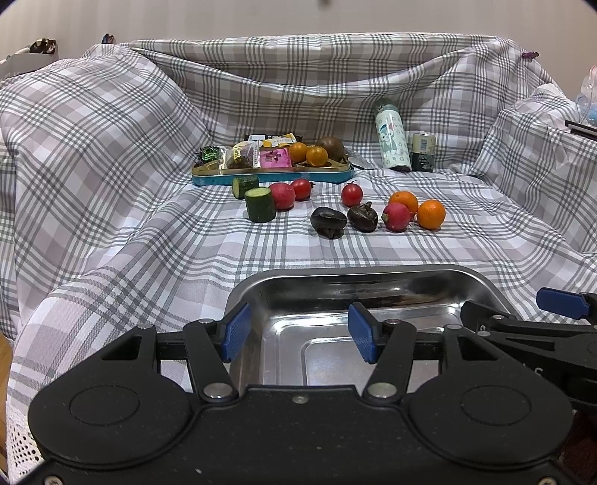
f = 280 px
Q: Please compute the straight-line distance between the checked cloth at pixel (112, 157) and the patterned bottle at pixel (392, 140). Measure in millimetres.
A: 554 mm
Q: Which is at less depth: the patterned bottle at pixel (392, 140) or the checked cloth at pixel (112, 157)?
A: The checked cloth
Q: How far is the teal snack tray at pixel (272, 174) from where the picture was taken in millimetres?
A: 472 mm
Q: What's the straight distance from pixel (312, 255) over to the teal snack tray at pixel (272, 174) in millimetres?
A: 230 mm
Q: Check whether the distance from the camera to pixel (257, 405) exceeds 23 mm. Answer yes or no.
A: Yes
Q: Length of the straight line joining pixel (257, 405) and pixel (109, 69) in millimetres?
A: 662 mm
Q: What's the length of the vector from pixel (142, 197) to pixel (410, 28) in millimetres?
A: 718 mm
